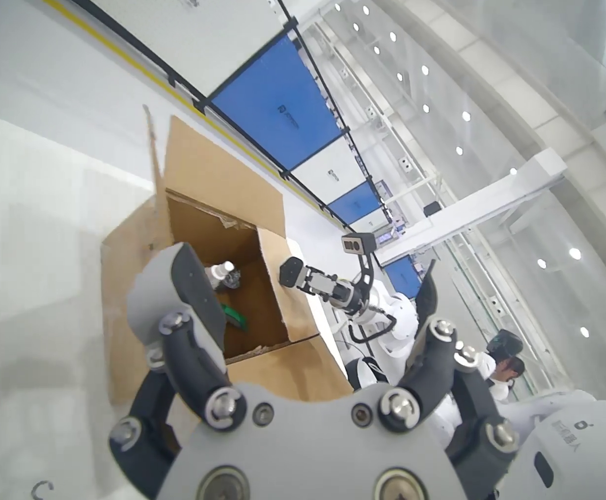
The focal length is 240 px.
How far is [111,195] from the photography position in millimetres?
422

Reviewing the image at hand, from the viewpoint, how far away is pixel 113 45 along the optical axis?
61.44 inches

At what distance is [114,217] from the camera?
1.341ft

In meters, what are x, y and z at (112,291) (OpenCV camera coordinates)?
(-0.262, 0.057, 0.323)

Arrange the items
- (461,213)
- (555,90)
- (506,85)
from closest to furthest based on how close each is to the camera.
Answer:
(555,90), (506,85), (461,213)

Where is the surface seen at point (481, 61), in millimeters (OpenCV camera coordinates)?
(3476, -3713, 4095)

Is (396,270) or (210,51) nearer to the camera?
(210,51)

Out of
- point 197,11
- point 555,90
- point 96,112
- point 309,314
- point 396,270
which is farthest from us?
point 396,270

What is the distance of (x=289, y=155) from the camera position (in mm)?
3185

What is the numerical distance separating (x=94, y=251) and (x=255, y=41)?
2337 mm

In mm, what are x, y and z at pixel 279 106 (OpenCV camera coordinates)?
(-258, -1541, 2485)

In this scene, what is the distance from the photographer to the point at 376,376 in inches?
76.85

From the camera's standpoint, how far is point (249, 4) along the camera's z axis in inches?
65.56

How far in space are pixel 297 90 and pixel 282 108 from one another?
249 mm

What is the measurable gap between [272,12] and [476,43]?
4988 millimetres

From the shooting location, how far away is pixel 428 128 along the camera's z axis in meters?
5.996

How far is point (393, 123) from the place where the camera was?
6.425m

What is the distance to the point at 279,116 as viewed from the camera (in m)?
2.601

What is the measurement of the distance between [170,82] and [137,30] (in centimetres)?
40.6

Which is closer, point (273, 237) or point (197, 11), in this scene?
point (273, 237)

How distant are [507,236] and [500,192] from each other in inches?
63.94

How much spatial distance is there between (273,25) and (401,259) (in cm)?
603.4

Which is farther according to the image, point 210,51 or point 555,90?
point 555,90
